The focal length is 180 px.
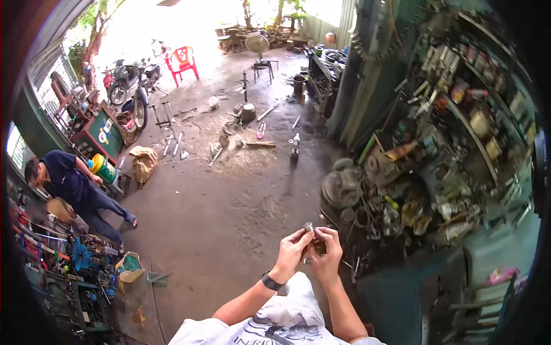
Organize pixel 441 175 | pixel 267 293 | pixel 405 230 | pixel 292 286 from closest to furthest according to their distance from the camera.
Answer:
pixel 267 293 → pixel 292 286 → pixel 441 175 → pixel 405 230

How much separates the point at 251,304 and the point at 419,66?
146.7 cm

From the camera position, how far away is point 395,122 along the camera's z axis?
1170 mm

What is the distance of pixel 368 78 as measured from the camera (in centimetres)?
110.8

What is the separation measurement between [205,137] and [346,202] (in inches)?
65.43

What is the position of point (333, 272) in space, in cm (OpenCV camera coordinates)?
(13.1, 23.0, 34.9)

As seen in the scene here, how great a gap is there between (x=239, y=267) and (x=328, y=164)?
1252mm

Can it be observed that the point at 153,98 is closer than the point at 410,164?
No

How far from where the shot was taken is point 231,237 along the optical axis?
1374 millimetres

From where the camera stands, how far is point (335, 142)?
1.872 metres

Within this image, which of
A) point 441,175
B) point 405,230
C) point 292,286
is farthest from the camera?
point 405,230

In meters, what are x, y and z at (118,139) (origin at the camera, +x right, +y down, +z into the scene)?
(-2.430, -0.526, 1.829)

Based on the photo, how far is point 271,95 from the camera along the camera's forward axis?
2299 mm

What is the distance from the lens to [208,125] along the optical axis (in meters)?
2.049

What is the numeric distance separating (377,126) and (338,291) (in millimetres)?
1590

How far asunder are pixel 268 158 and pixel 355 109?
3.166 feet

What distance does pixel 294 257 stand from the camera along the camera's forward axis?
362 mm

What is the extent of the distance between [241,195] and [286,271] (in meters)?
1.246

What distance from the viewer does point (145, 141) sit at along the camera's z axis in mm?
1987

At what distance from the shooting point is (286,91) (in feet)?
7.619

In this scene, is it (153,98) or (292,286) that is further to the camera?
(153,98)

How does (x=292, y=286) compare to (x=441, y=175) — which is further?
(x=441, y=175)

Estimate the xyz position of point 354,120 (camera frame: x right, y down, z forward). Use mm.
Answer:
(736, -503, 1508)
